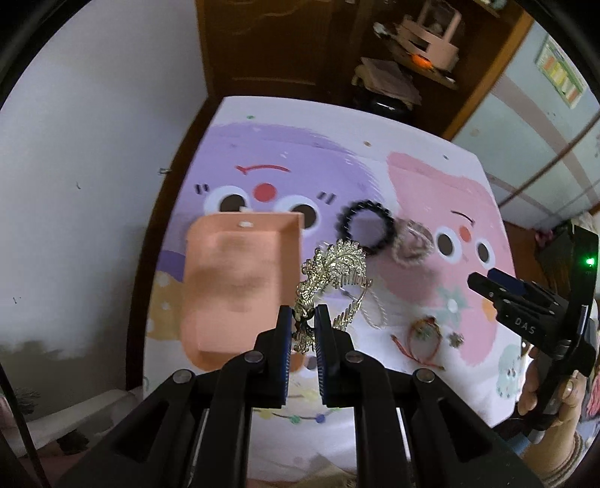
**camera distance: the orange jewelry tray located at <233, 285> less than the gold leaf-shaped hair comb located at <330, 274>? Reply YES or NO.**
NO.

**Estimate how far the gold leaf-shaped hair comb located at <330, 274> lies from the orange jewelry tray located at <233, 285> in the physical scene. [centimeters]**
Roughly 16.8 centimeters.

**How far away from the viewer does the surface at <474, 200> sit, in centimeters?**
Roughly 38.4 centimeters.

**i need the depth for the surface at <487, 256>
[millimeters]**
Roughly 339 millimeters.

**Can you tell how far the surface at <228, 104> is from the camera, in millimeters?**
Roughly 385 millimeters.

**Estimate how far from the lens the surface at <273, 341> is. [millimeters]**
Roughly 91 millimeters.

